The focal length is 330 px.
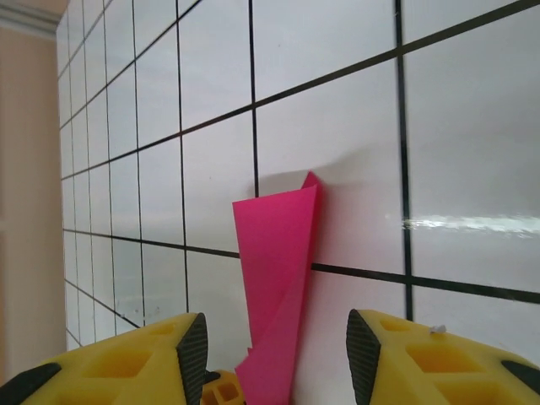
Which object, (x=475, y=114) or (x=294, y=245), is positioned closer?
(x=475, y=114)

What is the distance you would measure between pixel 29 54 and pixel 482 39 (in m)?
0.824

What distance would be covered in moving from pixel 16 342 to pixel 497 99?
2.736 ft

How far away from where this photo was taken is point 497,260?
120 millimetres

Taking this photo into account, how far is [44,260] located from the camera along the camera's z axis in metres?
0.667

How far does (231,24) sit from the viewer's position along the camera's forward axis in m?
0.233

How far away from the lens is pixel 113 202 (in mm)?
430

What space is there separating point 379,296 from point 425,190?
54 millimetres

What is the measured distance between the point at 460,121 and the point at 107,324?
49.3 cm

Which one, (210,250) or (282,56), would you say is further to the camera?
(210,250)

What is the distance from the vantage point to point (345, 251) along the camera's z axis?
16.9cm

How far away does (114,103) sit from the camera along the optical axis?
416 mm

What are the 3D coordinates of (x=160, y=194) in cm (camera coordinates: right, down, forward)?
(-10.7, -1.1, 32.6)

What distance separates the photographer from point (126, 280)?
0.404 m

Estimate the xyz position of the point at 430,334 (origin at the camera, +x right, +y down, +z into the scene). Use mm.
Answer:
(36, 28, 73)

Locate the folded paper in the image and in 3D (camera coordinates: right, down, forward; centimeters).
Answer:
(278, 270), at (0.6, 3.9, 20.1)

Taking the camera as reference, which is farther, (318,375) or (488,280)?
(318,375)

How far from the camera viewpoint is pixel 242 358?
23.4 centimetres
